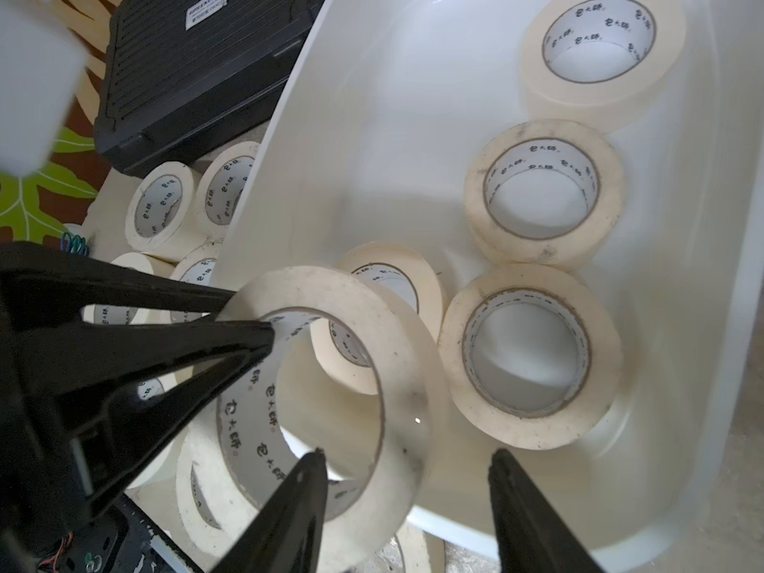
Operator: How far from the tips of my gripper is the cream art tape roll seen at (546, 426)?
1) 141 mm 2) 206 mm 3) 96 mm 4) 302 mm
Robot: 1
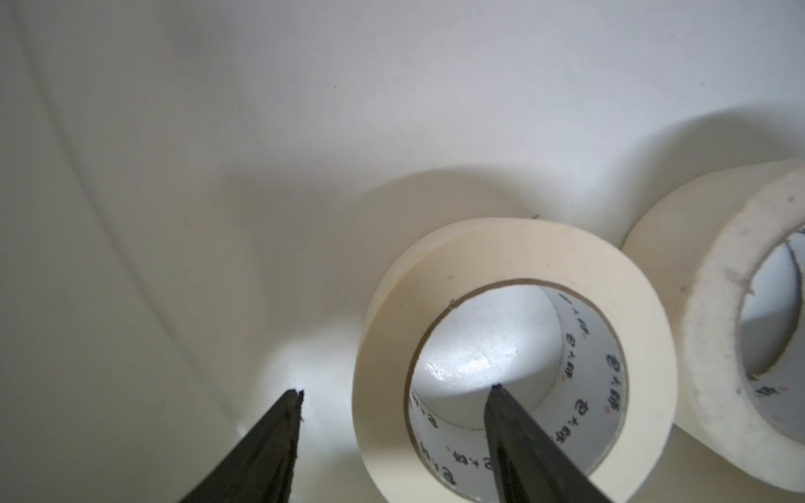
Operator: How far from the tips of my gripper is the cream art tape roll seen at (722, 227)?
1) 227 mm 2) 122 mm 3) 422 mm
Robot: 2
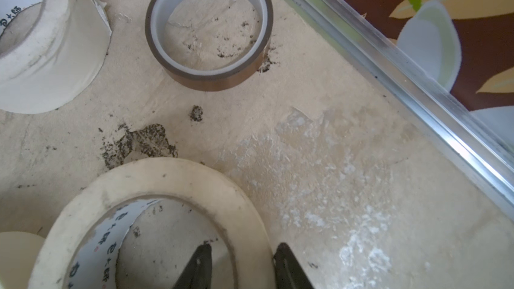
Operator: How far from the tips of my gripper is the cream art tape roll seen at (27, 60)?
1) 17 mm 2) 162 mm 3) 76 mm 4) 35 mm
Robot: 2
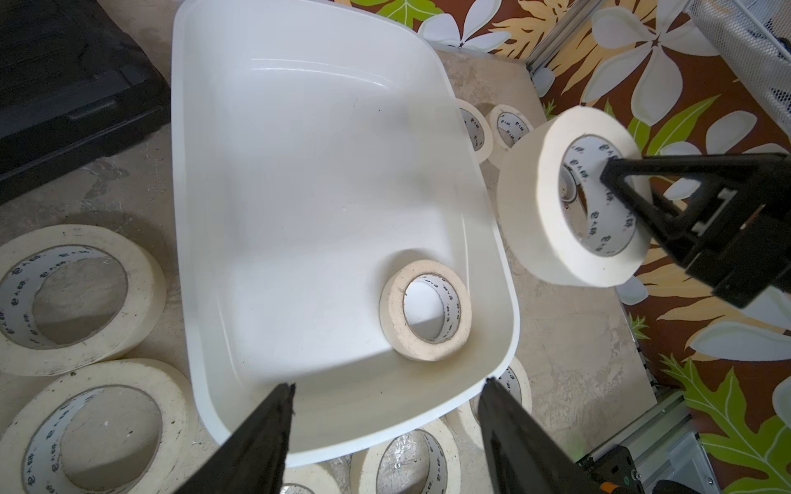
Operator: How far from the tips of my gripper is the cream art tape roll seen at (597, 256)?
1) 1241 mm 2) 172 mm 3) 332 mm 4) 642 mm
Robot: 2
